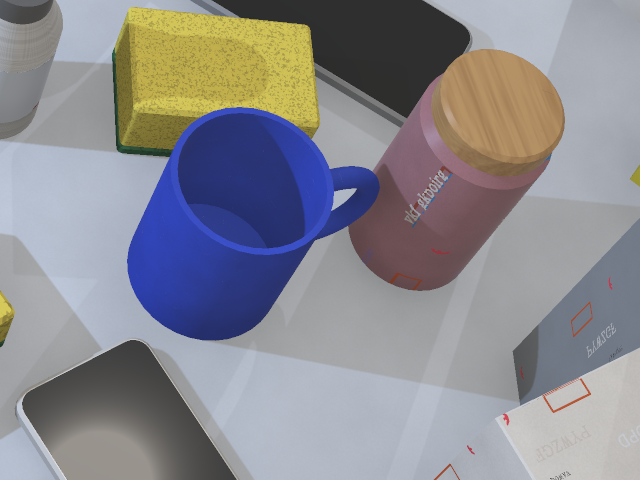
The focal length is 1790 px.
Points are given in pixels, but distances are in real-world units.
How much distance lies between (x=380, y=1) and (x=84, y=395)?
27.7cm

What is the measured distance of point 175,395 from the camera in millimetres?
779

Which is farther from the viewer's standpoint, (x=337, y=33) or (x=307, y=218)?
(x=337, y=33)

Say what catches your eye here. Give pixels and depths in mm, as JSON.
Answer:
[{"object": "jar", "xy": [458, 168], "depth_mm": 760}, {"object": "mug", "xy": [244, 204], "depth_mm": 827}]

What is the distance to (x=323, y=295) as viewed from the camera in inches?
32.90

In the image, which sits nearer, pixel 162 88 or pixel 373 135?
pixel 162 88

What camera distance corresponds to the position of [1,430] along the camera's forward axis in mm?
756

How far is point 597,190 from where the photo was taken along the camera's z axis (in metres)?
0.915

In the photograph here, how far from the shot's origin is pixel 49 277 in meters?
0.796

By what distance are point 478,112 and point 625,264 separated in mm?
89

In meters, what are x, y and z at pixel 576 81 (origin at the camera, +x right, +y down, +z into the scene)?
(0.136, -0.084, 0.946)

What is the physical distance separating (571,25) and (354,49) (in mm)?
136

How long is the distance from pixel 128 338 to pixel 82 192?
0.257 feet

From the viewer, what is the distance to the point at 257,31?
846 millimetres

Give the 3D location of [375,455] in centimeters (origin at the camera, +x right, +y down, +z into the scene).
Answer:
(2.5, 9.7, 80.4)

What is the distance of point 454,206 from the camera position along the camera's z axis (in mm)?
778

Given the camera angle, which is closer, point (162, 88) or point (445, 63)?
point (162, 88)

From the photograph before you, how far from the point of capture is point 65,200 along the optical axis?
32.17 inches
